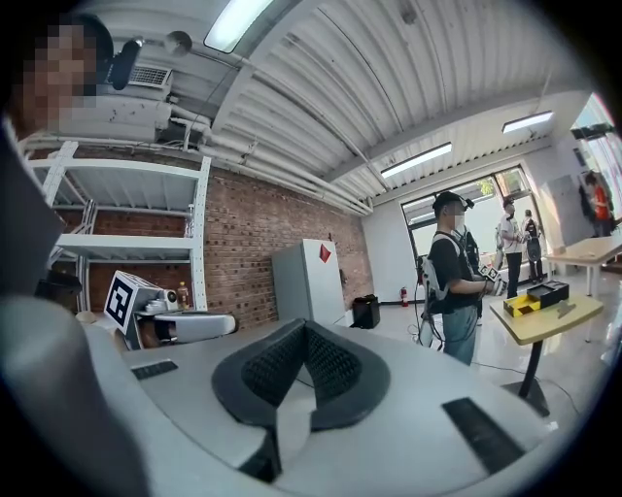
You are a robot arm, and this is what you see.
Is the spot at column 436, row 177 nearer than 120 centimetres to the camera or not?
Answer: no
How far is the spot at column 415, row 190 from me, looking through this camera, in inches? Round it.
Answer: The depth is 115 inches.
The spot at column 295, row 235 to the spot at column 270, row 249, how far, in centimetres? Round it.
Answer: Looks like 48 centimetres.
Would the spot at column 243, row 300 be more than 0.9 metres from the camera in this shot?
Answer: yes
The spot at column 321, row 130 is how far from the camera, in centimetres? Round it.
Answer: The depth is 154 centimetres.
